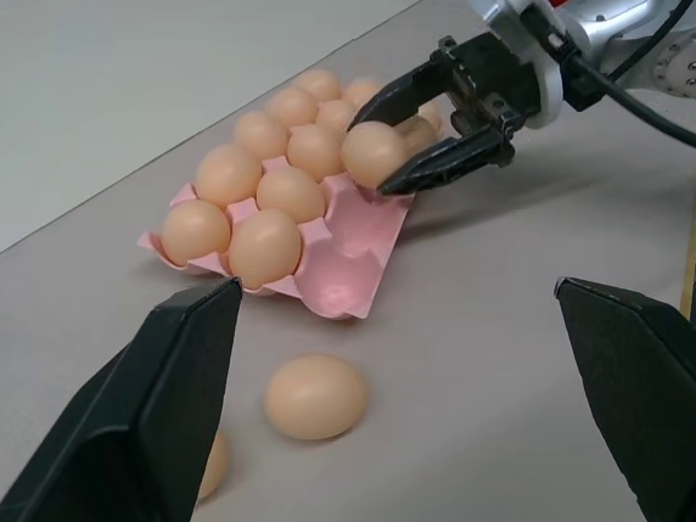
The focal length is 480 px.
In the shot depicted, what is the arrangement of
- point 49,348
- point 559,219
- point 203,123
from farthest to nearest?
point 203,123 > point 559,219 > point 49,348

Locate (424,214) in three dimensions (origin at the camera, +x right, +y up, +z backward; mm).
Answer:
(55, 33, -346)

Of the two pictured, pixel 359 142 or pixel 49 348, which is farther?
pixel 359 142

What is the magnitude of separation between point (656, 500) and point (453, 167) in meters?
0.229

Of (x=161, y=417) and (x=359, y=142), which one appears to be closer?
(x=161, y=417)

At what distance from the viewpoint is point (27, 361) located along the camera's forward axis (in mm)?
245

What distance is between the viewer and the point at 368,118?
31.8 centimetres

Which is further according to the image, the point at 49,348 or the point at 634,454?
the point at 49,348

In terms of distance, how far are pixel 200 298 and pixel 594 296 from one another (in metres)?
0.072

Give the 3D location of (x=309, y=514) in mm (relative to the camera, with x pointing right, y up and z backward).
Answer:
(-16, -109, -202)

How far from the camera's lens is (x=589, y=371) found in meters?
0.090

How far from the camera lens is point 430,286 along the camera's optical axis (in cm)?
29.8

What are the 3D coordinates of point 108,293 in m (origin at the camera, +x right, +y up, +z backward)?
(-0.139, -0.019, -0.279)

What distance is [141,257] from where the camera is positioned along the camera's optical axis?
0.300m

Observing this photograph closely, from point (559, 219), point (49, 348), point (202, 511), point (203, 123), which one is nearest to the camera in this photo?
point (202, 511)

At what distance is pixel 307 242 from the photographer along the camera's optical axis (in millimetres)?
275

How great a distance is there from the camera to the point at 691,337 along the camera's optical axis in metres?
0.070

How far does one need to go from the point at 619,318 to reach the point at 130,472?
0.079 metres

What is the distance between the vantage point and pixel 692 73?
270 mm

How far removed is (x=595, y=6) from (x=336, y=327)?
238 millimetres

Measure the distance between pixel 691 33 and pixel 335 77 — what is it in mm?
243

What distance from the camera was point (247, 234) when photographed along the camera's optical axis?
261mm

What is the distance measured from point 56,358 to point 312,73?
0.277 meters
